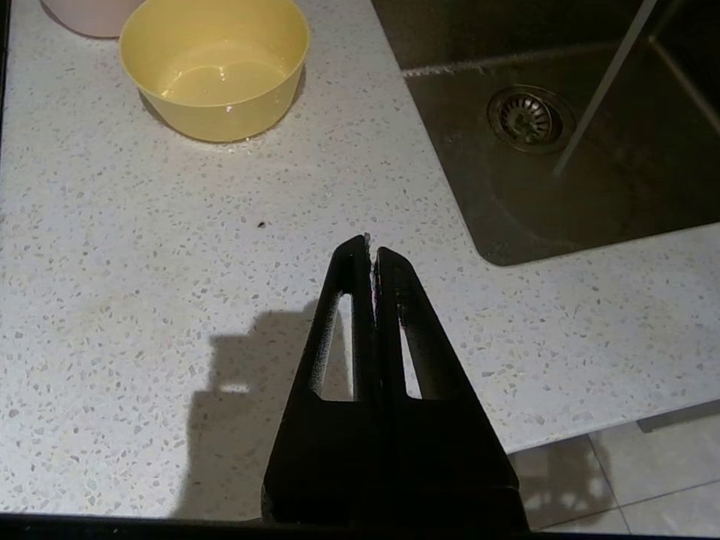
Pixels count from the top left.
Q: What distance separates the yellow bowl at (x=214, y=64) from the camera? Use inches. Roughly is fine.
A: 13
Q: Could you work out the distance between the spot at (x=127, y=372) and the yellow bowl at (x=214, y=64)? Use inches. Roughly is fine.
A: 9
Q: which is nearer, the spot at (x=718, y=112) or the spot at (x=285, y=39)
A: spot at (x=285, y=39)
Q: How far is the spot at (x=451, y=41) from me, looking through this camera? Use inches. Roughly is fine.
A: 25
